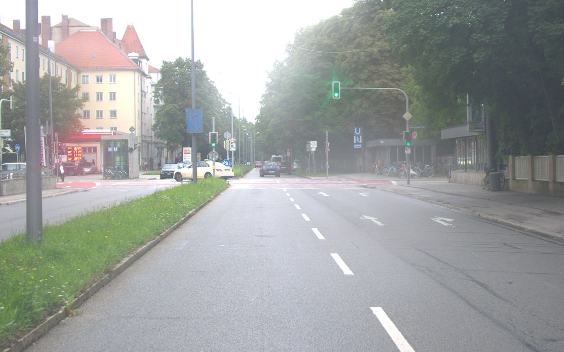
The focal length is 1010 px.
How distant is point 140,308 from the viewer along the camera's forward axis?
10.2 m

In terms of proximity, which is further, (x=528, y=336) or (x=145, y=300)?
(x=145, y=300)

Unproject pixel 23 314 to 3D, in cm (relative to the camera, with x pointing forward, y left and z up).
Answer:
(791, 202, -111)

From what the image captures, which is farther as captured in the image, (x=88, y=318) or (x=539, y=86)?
(x=539, y=86)

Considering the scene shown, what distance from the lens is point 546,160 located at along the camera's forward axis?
3745cm

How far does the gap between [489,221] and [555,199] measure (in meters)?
7.48

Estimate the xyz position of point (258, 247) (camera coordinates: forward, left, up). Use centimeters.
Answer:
(1730, 37, -128)

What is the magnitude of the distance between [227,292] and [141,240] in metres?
4.13

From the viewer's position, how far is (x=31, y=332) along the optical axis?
7.95 meters

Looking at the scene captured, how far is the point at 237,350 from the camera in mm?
7987

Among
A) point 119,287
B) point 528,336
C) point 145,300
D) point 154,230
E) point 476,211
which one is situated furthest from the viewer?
point 476,211

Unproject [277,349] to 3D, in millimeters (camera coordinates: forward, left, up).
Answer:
(8045, 24, -1411)

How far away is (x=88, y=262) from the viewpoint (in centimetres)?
1123

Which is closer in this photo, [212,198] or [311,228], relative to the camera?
[311,228]

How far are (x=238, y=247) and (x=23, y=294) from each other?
9.06m

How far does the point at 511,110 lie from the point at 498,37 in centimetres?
1279

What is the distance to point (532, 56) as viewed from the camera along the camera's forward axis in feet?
116

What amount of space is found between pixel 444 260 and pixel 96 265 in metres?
5.95

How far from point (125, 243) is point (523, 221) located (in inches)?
540

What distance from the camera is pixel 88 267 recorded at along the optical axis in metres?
11.0

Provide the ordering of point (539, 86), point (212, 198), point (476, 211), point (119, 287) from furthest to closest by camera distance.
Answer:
point (539, 86), point (212, 198), point (476, 211), point (119, 287)

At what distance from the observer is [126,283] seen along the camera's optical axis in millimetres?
12284

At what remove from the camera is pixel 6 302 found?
8411 millimetres
